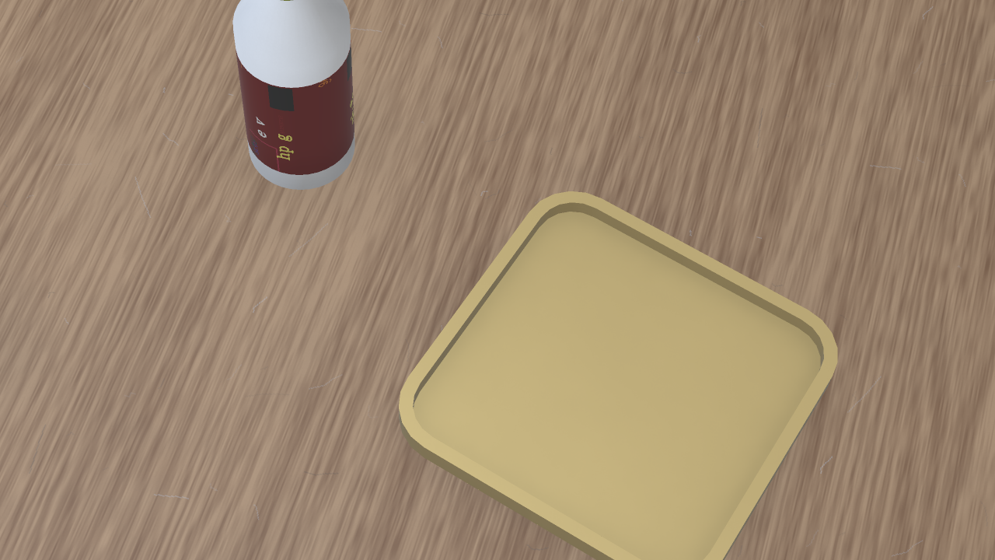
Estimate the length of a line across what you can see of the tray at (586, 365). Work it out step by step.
Actual size ≈ 18.5 cm
Opposite edges: (468, 296), (774, 477)
Apparent size = √((774 - 468)² + (477 - 296)²) = 356 px
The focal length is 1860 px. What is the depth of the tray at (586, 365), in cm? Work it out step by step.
Distance from the camera = focal length · actual size / apparent size = 1860 · 18.5 / 356 = 96.7 cm
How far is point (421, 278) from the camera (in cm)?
100.5
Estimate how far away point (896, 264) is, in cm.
102.2
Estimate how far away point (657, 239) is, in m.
1.01
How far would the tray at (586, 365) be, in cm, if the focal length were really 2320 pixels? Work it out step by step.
Distance from the camera = focal length · actual size / apparent size = 2320 · 18.5 / 356 = 120.6 cm
